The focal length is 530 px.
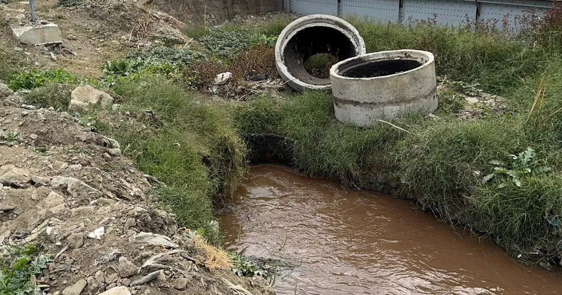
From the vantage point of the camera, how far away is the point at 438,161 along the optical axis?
18.8ft

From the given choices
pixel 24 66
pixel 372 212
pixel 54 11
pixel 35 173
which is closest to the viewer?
pixel 35 173

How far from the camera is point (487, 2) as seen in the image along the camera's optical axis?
8.66 m

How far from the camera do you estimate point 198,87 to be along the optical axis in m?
8.16

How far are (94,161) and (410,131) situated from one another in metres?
3.64

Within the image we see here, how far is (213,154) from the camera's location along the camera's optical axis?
20.3 ft

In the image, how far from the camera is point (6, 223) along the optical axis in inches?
138

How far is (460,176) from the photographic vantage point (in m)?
5.62

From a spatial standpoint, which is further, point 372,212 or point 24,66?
point 24,66

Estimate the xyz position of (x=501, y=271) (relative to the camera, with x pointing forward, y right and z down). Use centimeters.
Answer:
(510, 213, 120)

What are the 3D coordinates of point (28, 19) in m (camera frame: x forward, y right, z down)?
(8.50, -4.11, -2.09)

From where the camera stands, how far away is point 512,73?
7.42 m

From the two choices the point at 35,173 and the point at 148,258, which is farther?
the point at 35,173

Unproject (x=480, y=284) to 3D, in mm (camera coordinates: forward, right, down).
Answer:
(4941, 1866, 1281)

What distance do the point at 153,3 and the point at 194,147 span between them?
23.2 ft

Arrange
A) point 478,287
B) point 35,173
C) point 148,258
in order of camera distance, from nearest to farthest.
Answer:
point 148,258
point 35,173
point 478,287

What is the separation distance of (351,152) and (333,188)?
540 millimetres

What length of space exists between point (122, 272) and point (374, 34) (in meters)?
7.06

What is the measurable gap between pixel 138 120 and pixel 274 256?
7.02 ft

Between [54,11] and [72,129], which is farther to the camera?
[54,11]

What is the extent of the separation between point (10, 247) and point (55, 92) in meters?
3.19

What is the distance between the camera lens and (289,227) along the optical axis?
587 centimetres

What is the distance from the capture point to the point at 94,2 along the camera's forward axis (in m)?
10.5
